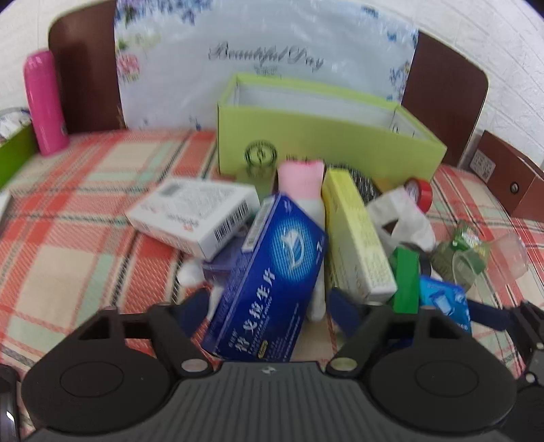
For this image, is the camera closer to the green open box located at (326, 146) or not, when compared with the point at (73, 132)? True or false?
true
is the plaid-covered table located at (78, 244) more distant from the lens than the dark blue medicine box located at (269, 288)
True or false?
true
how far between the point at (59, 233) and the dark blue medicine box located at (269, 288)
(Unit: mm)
About 231 mm, straight-line.
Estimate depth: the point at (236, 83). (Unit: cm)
Maybe 33.5 cm.
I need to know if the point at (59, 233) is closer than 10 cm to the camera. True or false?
false
